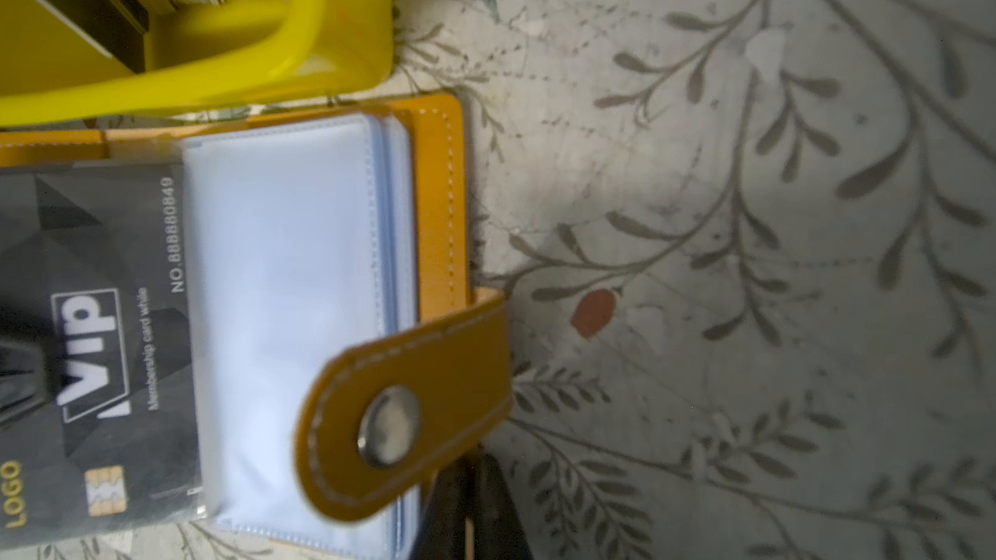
> Would a leftward sideways sweep of the gripper, in the camera's view, be the direction that could clip the black VIP card near column 69, row 252?
yes
> Which side, left or right, should the arm veer to deliberately nudge the black VIP card near column 69, row 252?
left
